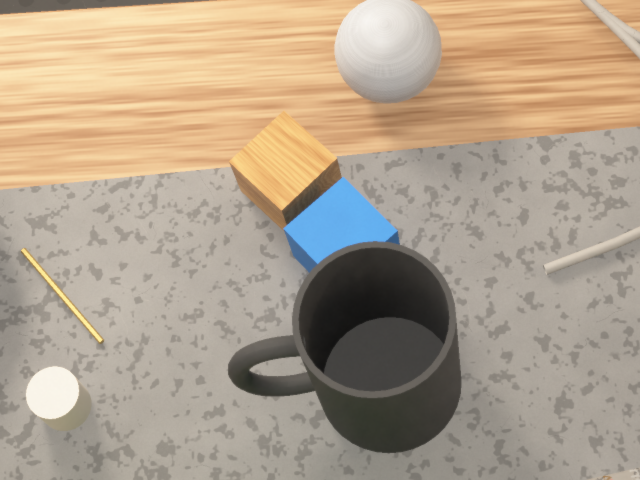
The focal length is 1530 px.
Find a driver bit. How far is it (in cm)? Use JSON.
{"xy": [62, 296], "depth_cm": 80.7}
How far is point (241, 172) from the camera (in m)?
0.78
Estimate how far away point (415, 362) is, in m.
0.77
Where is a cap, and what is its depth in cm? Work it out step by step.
Pixel: (58, 398)
Edge pixels: (34, 375), (82, 422)
Apparent size = √((82 - 34)² + (422 - 375)²) = 67 px
Actual size ≈ 3.5 cm
Distance from the camera = focal length · actual size / apparent size = 1530 · 3.5 / 67 = 79.9 cm
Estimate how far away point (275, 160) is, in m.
0.78
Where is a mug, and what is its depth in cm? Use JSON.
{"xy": [369, 345], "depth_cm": 77.8}
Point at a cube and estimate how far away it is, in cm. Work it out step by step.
Pixel: (284, 170)
Edge pixels: (255, 138), (313, 201)
Apparent size = √((313 - 255)² + (201 - 138)²) = 86 px
Actual size ≈ 4.4 cm
Distance from the camera = focal length · actual size / apparent size = 1530 · 4.4 / 86 = 78.3 cm
